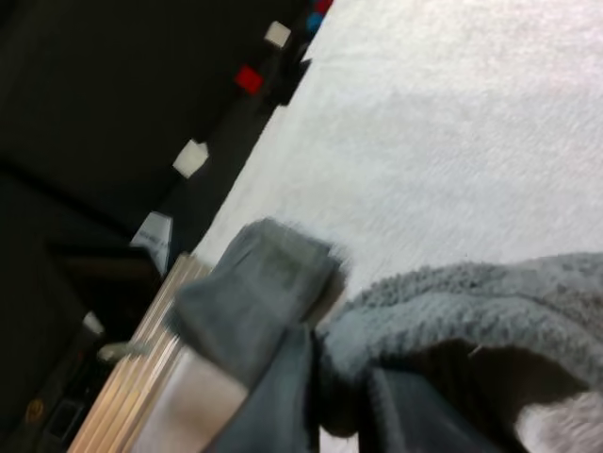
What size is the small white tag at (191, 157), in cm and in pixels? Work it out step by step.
Actual size: about 8.1 cm
Edges: (180, 172), (203, 142)
Size in pixels = sqrt((203 - 180)^2 + (172 - 142)^2) = 38 px
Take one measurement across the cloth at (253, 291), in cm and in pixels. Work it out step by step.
Actual size: about 14.0 cm
Edges: (202, 354), (300, 234)
Size in pixels = sqrt((300 - 202)^2 + (354 - 234)^2) = 155 px
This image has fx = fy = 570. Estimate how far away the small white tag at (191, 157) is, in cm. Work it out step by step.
Distance from the camera = focal length * actual size / size in pixels = 570 * 8.1 / 38 = 121.5 cm
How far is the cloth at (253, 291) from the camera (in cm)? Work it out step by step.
Distance from the camera = focal length * actual size / size in pixels = 570 * 14.0 / 155 = 51.5 cm
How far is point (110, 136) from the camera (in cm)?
112.7
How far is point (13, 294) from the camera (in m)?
1.095
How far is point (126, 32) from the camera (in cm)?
105.7
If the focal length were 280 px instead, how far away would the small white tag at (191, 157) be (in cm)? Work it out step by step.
Distance from the camera = focal length * actual size / size in pixels = 280 * 8.1 / 38 = 59.7 cm
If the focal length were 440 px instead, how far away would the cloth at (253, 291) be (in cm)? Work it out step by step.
Distance from the camera = focal length * actual size / size in pixels = 440 * 14.0 / 155 = 39.7 cm
